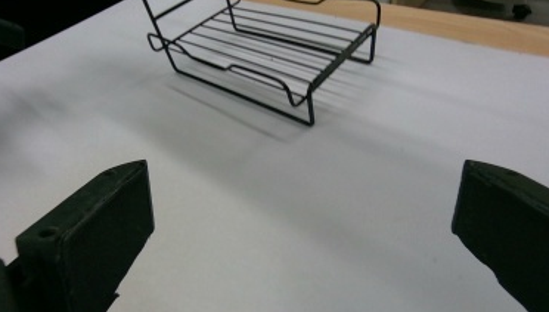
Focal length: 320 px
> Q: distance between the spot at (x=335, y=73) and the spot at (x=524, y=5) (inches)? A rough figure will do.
Around 62 in.
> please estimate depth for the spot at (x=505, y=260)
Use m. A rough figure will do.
The camera is 0.08 m from the spot at (x=505, y=260).
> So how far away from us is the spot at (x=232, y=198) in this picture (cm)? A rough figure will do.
Roughly 24 cm from the viewpoint.
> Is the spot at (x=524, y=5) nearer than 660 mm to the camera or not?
No.
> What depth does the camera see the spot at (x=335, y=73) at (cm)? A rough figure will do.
About 33 cm from the camera.
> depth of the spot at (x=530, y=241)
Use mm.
71 mm.
